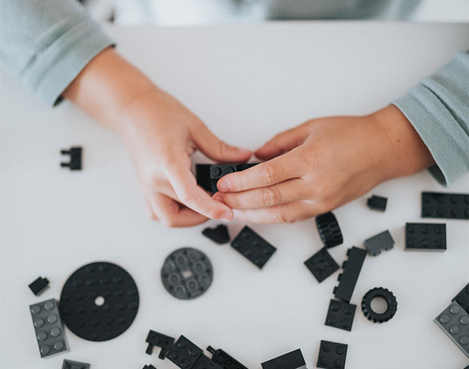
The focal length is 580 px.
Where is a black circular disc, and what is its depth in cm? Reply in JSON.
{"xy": [99, 301], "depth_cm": 34.7}
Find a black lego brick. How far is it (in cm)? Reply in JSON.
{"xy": [350, 274], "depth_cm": 35.0}
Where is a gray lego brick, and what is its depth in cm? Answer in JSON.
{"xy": [48, 328], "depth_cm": 33.8}
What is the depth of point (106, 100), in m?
0.377
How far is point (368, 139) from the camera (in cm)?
35.9
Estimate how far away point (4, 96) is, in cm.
39.5
